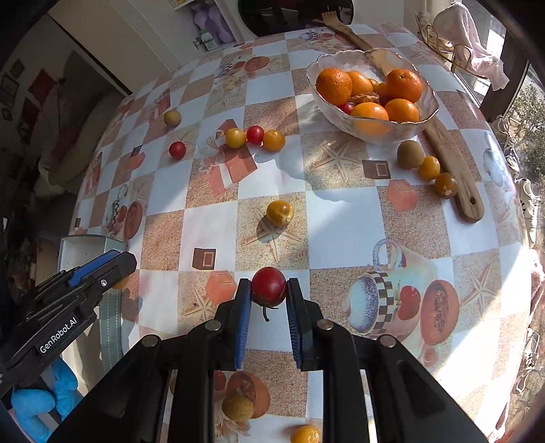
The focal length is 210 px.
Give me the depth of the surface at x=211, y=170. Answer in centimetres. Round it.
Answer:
Around 21 cm.
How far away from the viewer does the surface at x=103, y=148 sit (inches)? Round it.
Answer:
Depth: 13 in.
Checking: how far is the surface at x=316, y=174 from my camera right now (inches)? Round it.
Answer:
Roughly 7 in.
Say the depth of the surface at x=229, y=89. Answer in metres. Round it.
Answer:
0.25 m or so.
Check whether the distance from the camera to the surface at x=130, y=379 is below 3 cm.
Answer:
Nope
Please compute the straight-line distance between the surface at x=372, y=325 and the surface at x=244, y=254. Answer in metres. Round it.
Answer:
0.12 m
